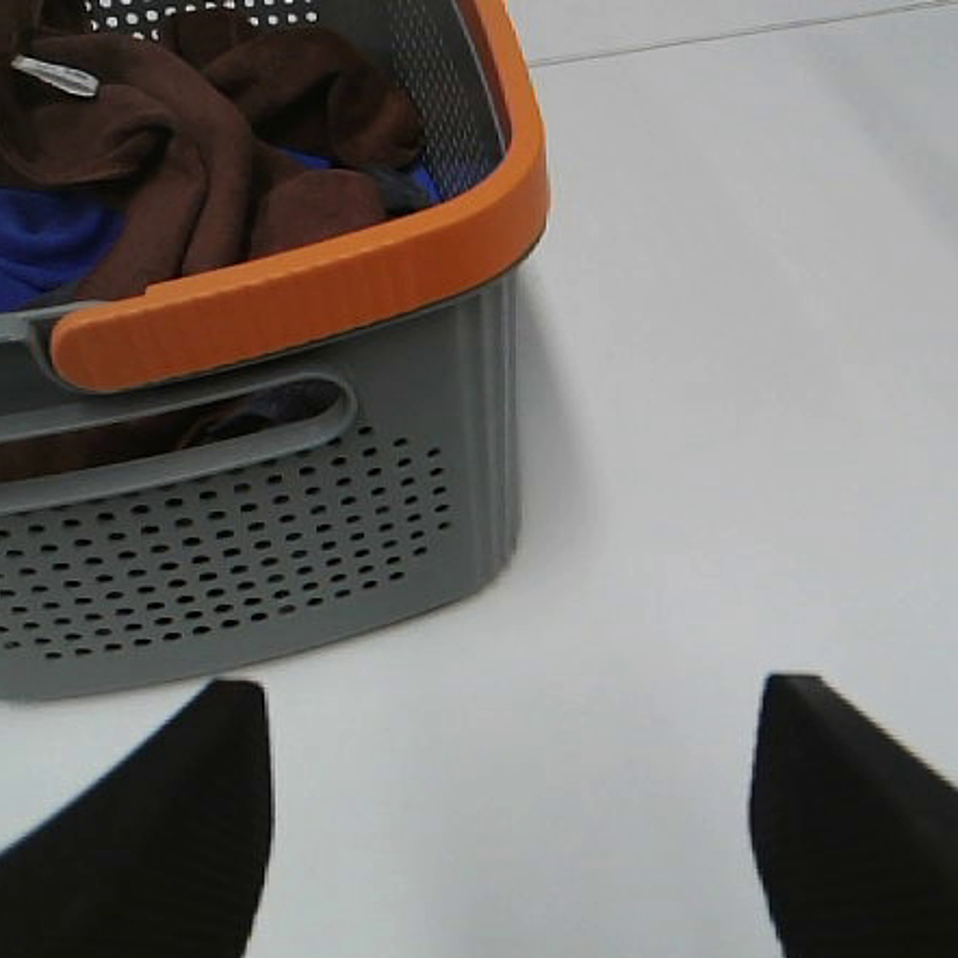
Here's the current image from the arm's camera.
Along the tool's pointing axis, how far past the tip is the grey basket at pixel (209,542)? (Unit: cm) Answer in a sentence.
=> I'd say 21.5 cm.
Is the grey basket at pixel (209,542) leftwards compared to the claw? Answer yes or no.
=> yes
